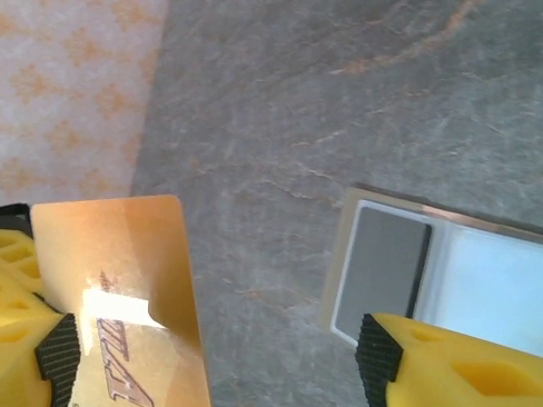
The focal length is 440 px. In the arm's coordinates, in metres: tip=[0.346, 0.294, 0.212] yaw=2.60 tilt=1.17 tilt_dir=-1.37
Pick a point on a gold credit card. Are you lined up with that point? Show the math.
Gold credit card: at (134, 307)
Where the gripper would land if lowered straight down: (217, 333)
Error right in the image ~ -0.015 m
Error up in the image ~ 0.005 m
Image right, in the arm's axes = (cos(yaw), sin(yaw)) = (cos(2.60), sin(2.60)) = (-0.857, 0.516)
Image up, in the arm's axes = (-sin(yaw), cos(yaw)) = (-0.516, -0.857)
Move = error right * image right + error up * image up = -0.015 * (-0.857, 0.516) + 0.005 * (-0.516, -0.857) = (0.010, -0.012) m
Target = tip + move = (0.346, 0.294) + (0.010, -0.012) = (0.356, 0.282) m
Distance to move = sqrt(0.010**2 + (-0.012)**2) = 0.016 m
Lined up (within 0.02 m)? 0.016 < 0.02, so yes
